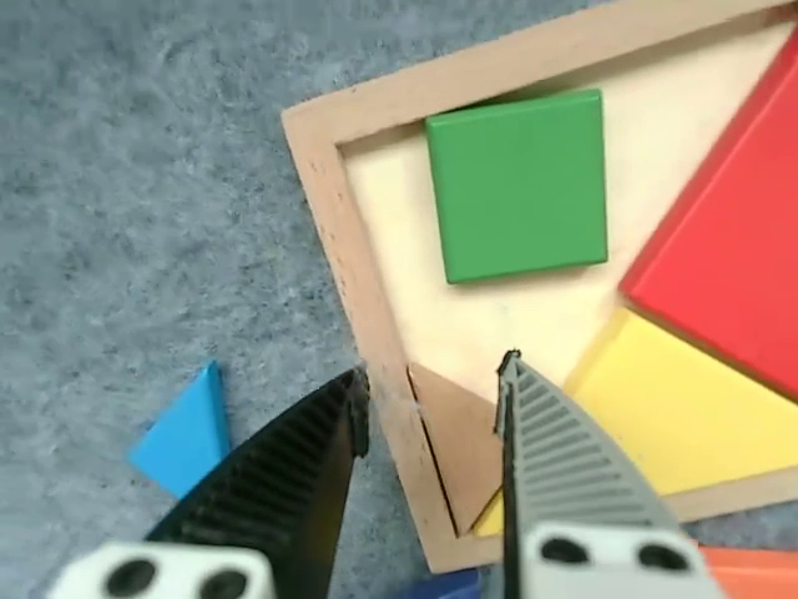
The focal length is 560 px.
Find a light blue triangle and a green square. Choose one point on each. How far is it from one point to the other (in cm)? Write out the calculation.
Light blue triangle: pixel (188, 431), depth ≈ 14.0 cm
Green square: pixel (518, 186), depth ≈ 11.7 cm
Offset in the image plane ≈ 9.5 cm
Depth offset = 14.0 − 11.7 = 2.3 cm
Distance = √(offset in the image plane² + depth offset²) = √(9.5² + 2.3²) = 9.8 cm
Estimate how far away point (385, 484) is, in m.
0.152
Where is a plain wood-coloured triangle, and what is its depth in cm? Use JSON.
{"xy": [455, 442], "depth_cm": 13.7}
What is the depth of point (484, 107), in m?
0.114
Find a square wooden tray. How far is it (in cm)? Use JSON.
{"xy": [322, 206], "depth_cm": 12.2}
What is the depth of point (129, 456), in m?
0.143
